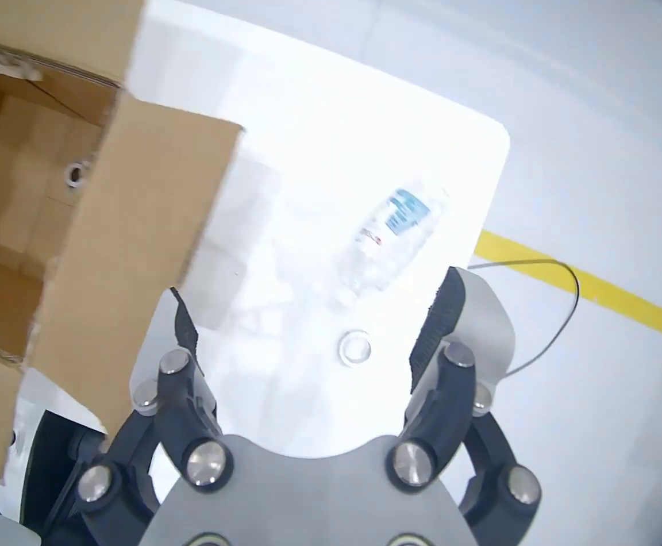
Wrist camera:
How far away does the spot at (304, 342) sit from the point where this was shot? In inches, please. Roughly 14.8 in from the viewpoint.
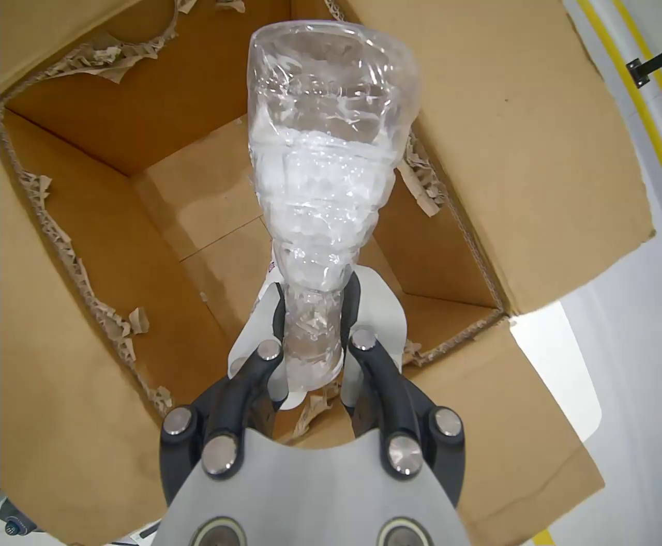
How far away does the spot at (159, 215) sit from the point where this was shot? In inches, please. Roughly 11.5 in from the viewpoint.
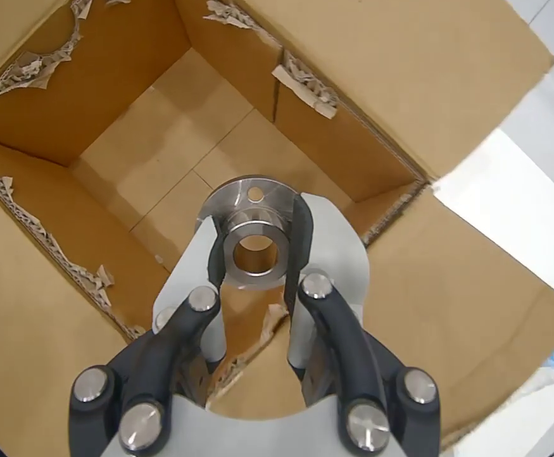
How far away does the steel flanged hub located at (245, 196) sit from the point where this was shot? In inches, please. Roughly 4.9 in from the viewpoint.
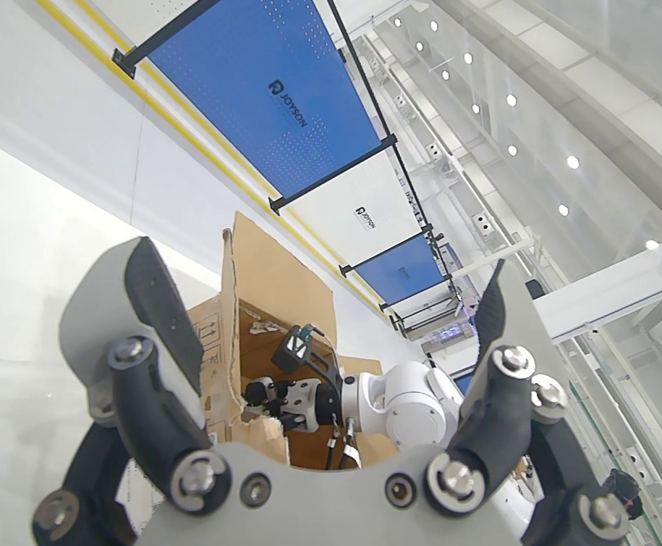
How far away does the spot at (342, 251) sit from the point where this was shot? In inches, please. Roughly 149.2 in from the viewpoint.
